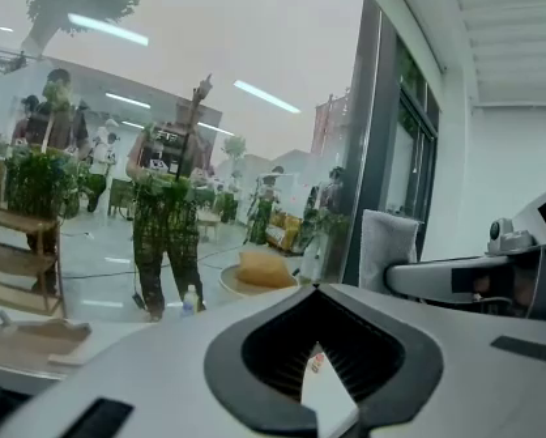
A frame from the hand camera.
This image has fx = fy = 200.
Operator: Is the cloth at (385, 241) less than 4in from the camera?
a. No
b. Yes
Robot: a. No
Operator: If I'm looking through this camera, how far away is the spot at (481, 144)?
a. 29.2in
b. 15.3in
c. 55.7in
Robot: c. 55.7in
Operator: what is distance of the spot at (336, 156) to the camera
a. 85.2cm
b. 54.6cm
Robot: a. 85.2cm
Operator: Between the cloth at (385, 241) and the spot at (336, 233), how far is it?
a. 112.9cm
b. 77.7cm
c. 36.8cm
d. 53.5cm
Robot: b. 77.7cm
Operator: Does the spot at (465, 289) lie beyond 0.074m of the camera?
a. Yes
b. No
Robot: a. Yes
